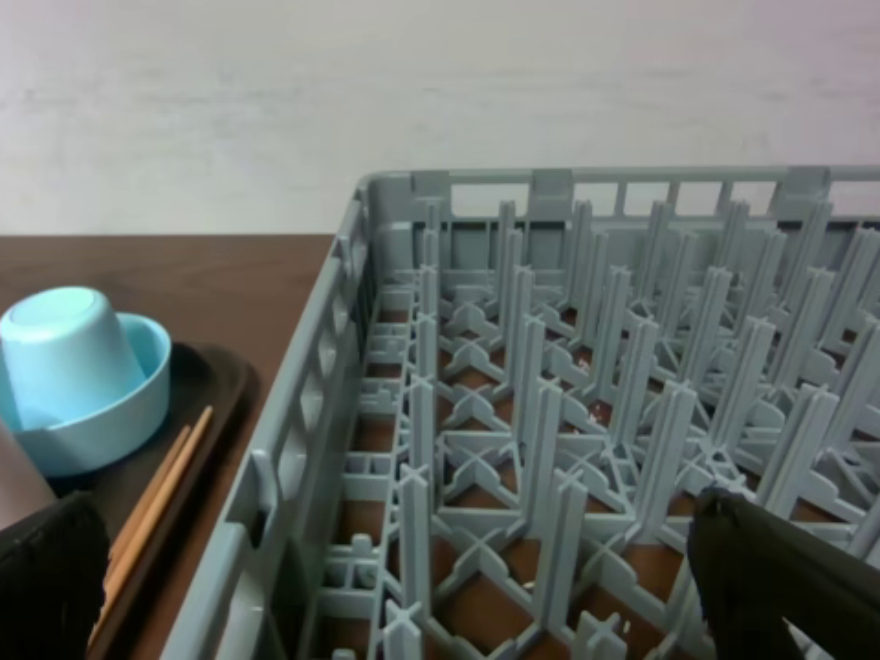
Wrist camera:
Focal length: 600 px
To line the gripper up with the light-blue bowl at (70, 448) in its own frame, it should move 0.173 m left and 0.122 m down.
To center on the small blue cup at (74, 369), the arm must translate left.
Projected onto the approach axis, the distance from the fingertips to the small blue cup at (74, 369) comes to 0.200 m.
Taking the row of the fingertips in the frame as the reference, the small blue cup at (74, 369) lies above it.
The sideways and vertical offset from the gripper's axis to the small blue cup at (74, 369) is 0.164 m left and 0.077 m down.
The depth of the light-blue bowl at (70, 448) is 0.322 m.
